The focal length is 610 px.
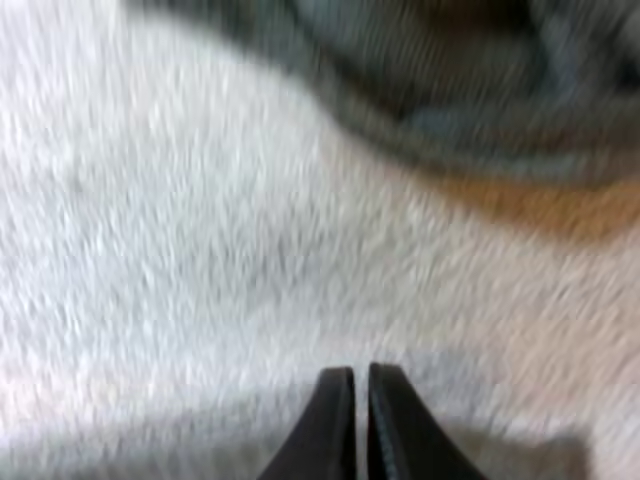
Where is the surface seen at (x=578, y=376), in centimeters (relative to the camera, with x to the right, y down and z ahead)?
(6.4, 3.3, 15.7)

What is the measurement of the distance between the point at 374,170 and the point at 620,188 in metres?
0.06

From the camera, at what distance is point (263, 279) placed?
17.0 centimetres

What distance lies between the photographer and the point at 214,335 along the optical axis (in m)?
0.17

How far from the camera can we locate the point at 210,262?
172 millimetres

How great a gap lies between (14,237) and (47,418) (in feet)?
0.18

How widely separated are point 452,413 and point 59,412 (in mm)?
112

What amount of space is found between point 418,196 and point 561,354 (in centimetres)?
5.5

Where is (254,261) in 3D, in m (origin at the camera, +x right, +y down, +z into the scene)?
(-0.020, 0.003, 0.170)

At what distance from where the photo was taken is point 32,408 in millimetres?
179

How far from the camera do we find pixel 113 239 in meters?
0.18

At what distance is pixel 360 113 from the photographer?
0.16 meters

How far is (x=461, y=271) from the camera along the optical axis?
0.16 meters

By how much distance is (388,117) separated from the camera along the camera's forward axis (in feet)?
0.52
